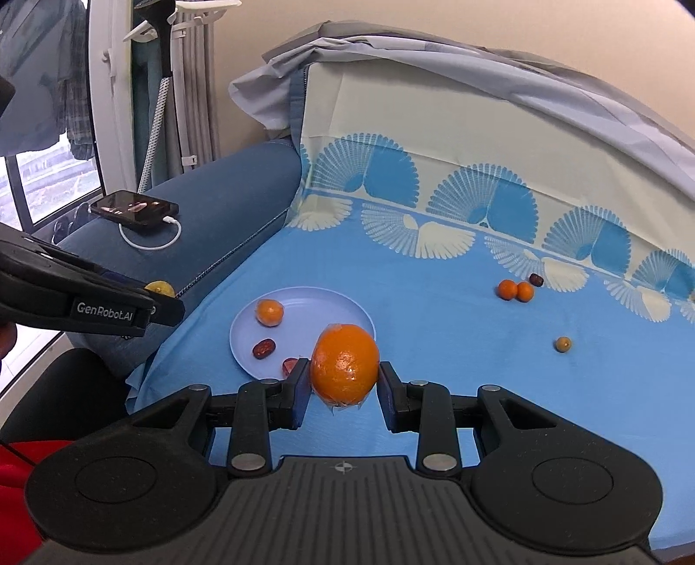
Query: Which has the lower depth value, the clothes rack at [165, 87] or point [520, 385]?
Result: Point [520, 385].
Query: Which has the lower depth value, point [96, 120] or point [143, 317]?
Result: Point [143, 317].
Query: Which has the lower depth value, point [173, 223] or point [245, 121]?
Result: Point [173, 223].
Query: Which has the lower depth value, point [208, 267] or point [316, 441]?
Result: Point [316, 441].
